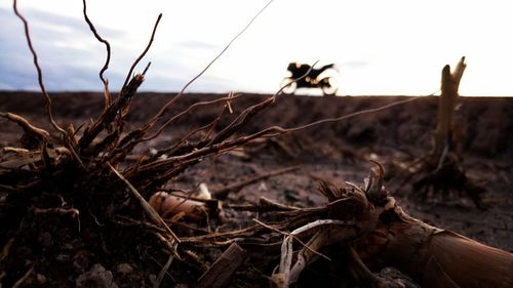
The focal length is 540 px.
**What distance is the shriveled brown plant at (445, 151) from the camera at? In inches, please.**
30.7

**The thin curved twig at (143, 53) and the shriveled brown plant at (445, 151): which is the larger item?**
shriveled brown plant

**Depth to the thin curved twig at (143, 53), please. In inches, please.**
13.9

